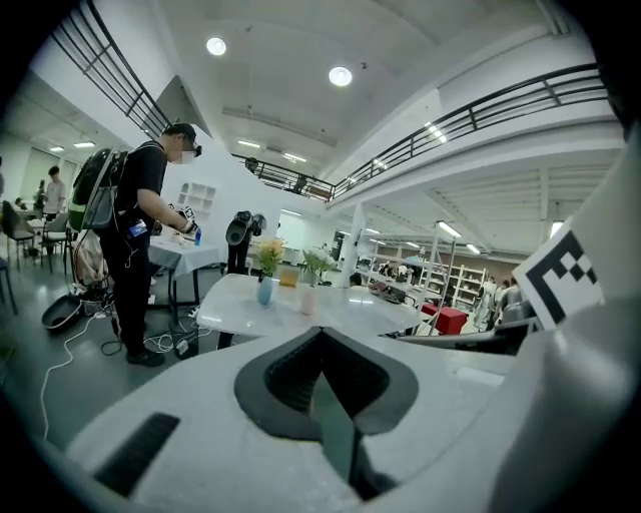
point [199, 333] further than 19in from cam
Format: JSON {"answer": true}
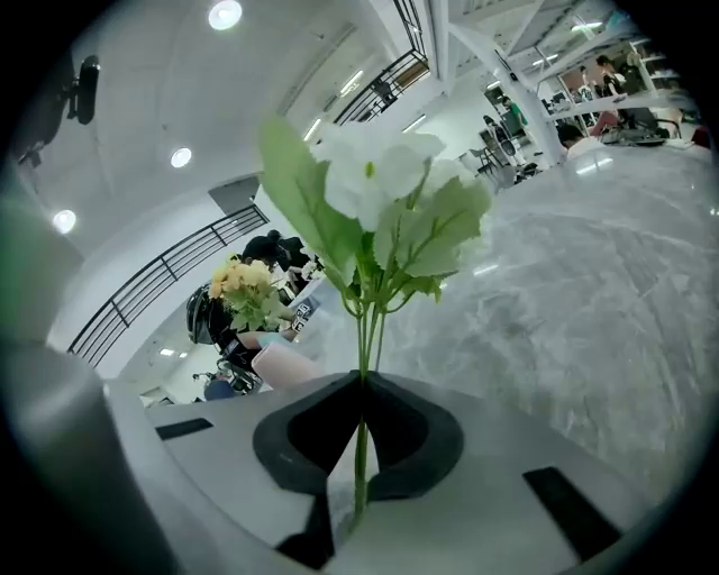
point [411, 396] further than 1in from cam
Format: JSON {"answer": true}
